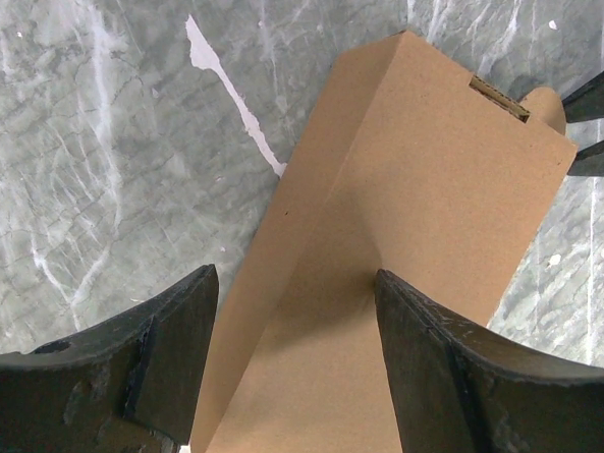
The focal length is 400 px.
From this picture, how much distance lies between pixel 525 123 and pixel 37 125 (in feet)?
0.63

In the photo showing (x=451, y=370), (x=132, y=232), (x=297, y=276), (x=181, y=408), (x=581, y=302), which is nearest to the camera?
(x=451, y=370)

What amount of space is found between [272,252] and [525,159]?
0.11 meters

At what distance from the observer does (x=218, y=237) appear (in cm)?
18.5

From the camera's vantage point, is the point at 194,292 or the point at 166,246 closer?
the point at 194,292

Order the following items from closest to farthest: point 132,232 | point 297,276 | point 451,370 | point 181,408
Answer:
1. point 451,370
2. point 181,408
3. point 297,276
4. point 132,232

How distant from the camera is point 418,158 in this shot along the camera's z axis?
0.14m

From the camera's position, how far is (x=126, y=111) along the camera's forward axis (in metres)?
0.16

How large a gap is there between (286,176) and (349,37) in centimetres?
7.0

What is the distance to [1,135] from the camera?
155 millimetres

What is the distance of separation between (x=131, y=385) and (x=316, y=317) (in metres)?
0.08

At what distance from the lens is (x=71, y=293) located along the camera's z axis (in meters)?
0.17

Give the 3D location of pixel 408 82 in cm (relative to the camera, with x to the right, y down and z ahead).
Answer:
(3.7, -5.0, 13.7)

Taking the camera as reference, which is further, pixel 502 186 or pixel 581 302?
pixel 581 302

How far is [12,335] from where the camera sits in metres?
0.17

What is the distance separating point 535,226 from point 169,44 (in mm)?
169

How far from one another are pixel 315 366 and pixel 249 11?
148 mm

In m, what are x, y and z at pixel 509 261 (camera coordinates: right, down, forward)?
(0.087, 0.014, 0.166)

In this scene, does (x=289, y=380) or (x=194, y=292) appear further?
(x=289, y=380)

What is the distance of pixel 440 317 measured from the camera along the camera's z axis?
0.10 meters

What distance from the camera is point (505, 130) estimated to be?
151mm

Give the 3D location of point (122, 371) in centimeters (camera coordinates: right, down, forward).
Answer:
(-3.4, 2.7, 7.4)

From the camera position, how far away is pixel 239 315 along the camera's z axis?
0.17m
